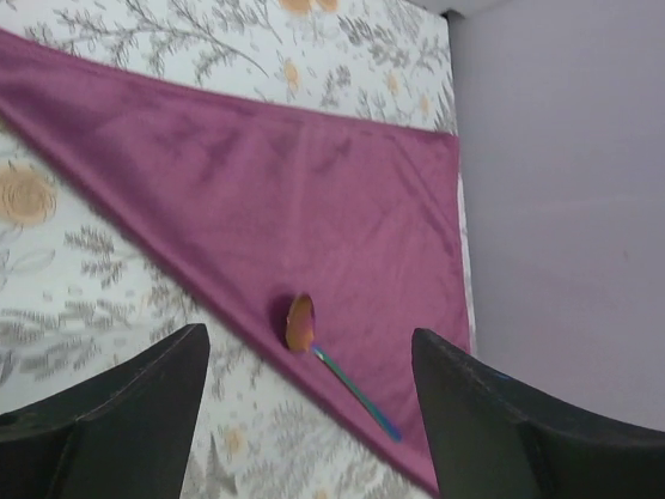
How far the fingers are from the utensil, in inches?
7.5
